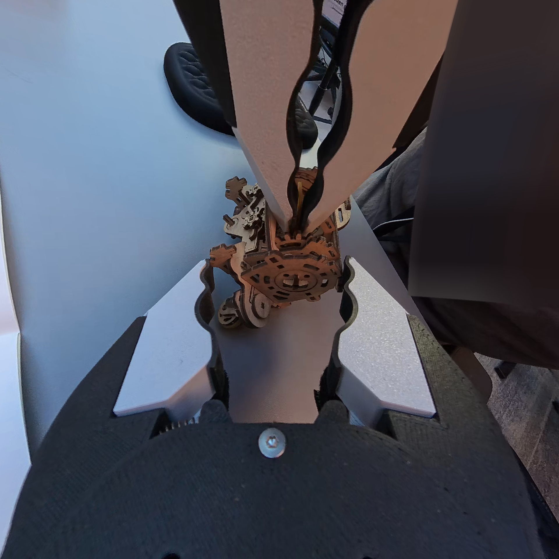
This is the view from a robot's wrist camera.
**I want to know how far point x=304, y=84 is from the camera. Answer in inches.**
Somewhere near 89.9 inches.

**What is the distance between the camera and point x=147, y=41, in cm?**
The camera is 25.8 centimeters from point x=147, y=41.

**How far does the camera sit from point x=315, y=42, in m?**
Somewhere near 0.065 meters.

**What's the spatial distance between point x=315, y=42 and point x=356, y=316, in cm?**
The distance is about 8.5 centimeters.

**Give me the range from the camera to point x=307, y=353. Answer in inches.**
Roughly 6.8 inches.

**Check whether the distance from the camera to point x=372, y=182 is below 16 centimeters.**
No

